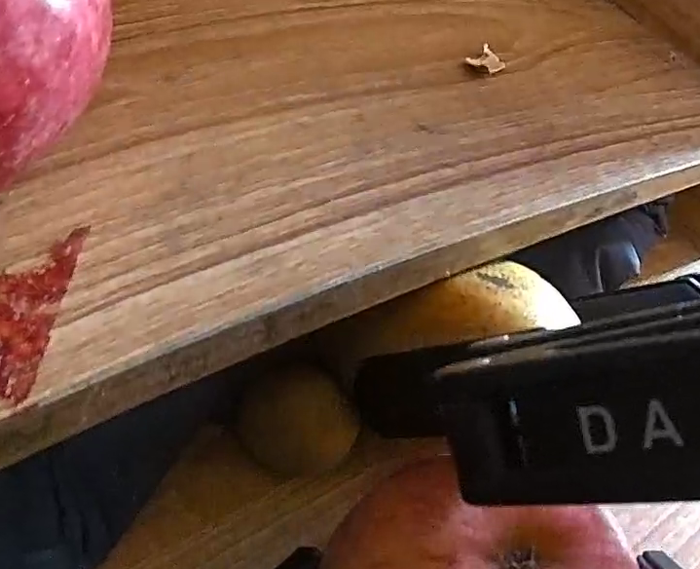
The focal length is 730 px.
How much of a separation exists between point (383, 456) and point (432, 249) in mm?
65

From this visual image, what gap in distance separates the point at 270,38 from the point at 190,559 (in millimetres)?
140

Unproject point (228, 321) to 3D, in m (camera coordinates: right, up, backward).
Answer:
(-0.022, -0.006, -0.127)

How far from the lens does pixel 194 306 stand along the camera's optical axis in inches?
5.01

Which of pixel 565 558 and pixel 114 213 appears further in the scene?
pixel 114 213

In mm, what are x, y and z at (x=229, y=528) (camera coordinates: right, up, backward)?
(-31, -58, -166)

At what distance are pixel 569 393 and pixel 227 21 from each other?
0.527 feet

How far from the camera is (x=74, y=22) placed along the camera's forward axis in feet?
0.387

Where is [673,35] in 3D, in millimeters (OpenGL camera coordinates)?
(132, 111, -273)

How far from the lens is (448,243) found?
15.3cm

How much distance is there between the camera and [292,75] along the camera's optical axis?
18.7 cm

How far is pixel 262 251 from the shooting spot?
0.140 metres

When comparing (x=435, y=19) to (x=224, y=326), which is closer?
(x=224, y=326)

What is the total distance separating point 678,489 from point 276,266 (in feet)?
0.286

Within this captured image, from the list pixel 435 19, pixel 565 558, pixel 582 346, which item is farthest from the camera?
pixel 435 19

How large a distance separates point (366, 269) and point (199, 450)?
0.073 metres

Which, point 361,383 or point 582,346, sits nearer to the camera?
point 582,346

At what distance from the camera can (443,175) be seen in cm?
16.9

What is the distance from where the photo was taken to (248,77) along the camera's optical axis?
18.2 centimetres

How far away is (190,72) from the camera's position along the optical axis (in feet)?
0.587

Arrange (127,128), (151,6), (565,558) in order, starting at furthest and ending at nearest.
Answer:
(151,6), (127,128), (565,558)

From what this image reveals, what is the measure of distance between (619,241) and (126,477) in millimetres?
177

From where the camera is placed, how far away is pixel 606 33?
261mm
